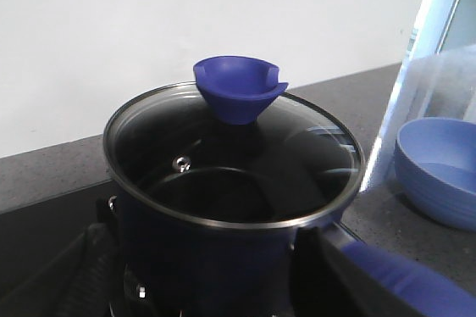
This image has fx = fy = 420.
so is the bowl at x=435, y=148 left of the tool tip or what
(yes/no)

No

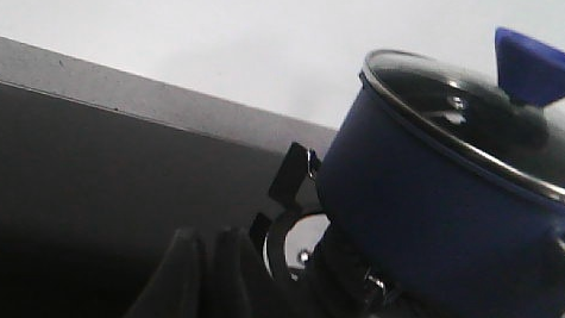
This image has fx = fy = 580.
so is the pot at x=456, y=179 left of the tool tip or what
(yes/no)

No

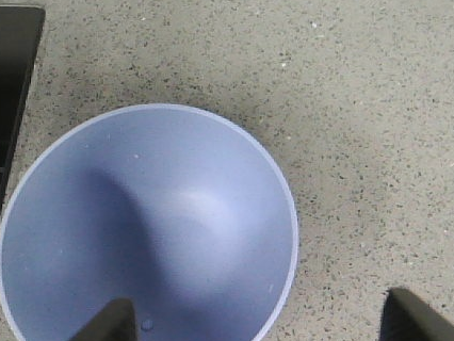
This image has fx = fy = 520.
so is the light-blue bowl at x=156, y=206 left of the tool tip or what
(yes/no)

Yes

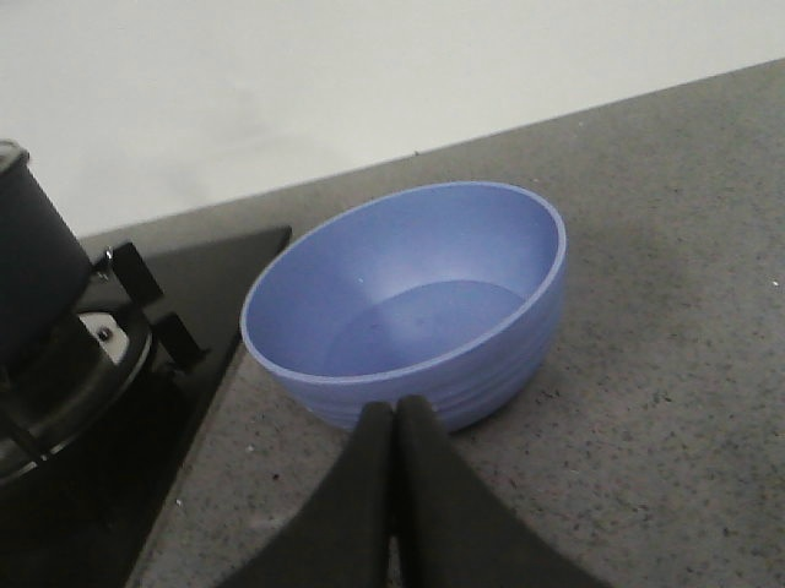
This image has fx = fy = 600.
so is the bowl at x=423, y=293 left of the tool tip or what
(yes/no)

No

